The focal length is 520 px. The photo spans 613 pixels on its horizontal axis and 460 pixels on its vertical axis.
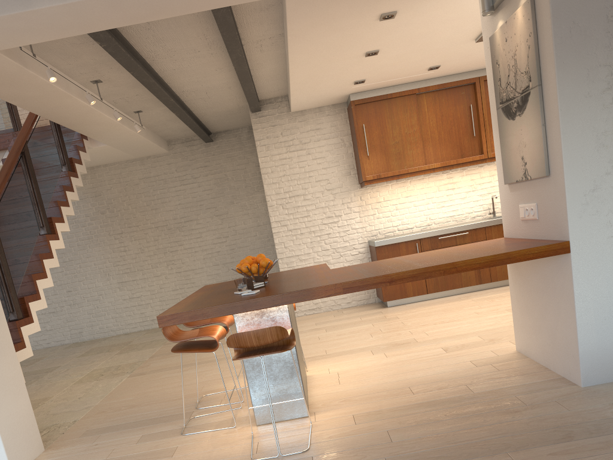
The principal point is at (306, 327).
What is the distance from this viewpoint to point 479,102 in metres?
6.73

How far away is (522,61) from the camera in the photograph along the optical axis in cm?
320

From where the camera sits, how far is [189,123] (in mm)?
7050

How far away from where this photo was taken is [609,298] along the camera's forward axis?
3156 mm

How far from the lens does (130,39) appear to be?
4.34 meters

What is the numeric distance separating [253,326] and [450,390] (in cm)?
143

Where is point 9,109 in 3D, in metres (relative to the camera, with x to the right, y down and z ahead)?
(-4.04, -2.96, 7.10)

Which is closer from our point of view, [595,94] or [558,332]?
[595,94]

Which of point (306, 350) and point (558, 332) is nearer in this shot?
point (558, 332)

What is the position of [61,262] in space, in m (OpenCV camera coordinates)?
(-4.22, -1.13, 9.00)

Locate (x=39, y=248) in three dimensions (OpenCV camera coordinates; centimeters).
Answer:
(-282, -83, 551)

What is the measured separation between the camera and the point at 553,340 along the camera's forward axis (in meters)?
3.53

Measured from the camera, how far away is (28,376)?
6957mm

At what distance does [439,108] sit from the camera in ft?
22.3

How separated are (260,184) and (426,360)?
5474 millimetres

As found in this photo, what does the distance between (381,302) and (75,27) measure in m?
5.28

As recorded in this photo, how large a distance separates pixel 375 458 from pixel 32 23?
324 centimetres

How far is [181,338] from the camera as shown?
3.78 metres

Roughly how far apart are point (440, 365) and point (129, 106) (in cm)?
483

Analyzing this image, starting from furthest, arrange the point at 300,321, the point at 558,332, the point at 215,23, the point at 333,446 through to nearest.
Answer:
the point at 300,321 > the point at 215,23 > the point at 558,332 > the point at 333,446

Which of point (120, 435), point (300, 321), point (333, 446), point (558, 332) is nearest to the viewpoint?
point (333, 446)

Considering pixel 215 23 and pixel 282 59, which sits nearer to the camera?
pixel 215 23

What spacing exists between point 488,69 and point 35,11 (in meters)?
2.98
